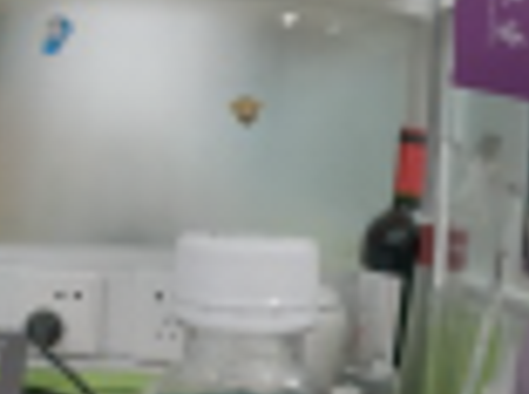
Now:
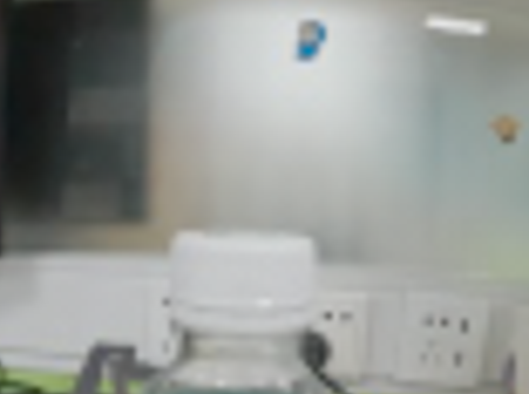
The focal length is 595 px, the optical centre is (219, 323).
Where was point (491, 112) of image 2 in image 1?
[232, 94]
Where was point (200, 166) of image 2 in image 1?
out of view
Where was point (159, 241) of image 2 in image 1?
out of view
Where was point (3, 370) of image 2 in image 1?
out of view
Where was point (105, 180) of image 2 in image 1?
out of view
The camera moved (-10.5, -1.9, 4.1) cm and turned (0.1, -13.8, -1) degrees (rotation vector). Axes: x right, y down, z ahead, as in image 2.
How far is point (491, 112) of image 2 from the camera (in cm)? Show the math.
Same point in image 1: (232, 94)
Lens distortion: too large to triangulate
Depth by eye ≈ 48.6 cm
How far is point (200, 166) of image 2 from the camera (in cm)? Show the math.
Same point in image 1: out of view, so can't triangulate
Depth by eye ≈ 53.0 cm
